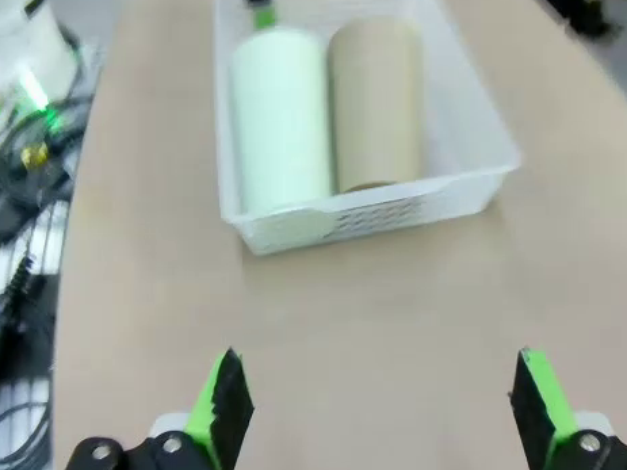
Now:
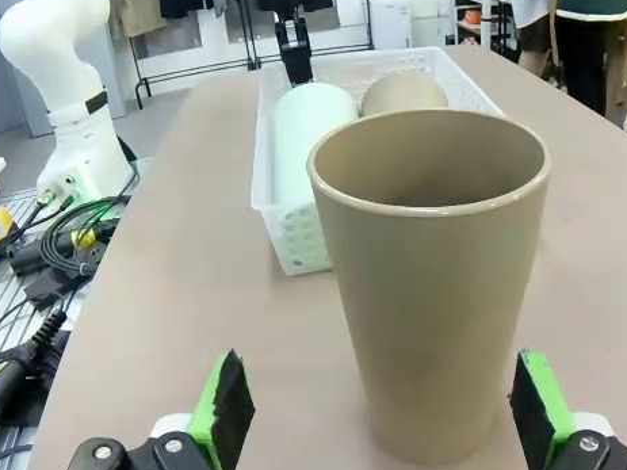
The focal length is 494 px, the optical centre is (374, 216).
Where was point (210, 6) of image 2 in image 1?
out of view
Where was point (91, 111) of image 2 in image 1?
[30, 15]
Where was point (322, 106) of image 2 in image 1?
[288, 69]
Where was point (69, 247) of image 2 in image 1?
[22, 169]
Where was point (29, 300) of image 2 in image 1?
out of view
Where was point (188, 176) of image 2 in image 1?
[141, 109]
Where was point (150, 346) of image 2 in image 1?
[138, 342]
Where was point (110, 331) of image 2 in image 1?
[94, 324]
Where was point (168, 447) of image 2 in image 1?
on the gripper
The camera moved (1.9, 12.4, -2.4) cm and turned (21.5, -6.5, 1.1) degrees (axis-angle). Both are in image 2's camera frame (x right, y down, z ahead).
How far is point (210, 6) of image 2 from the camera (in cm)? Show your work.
Same point in image 1: out of view, so can't triangulate
Depth ≈ 344.5 cm
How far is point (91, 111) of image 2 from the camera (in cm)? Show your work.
Same point in image 1: (30, 15)
Lens distortion: too large to triangulate
Depth ≈ 71.4 cm
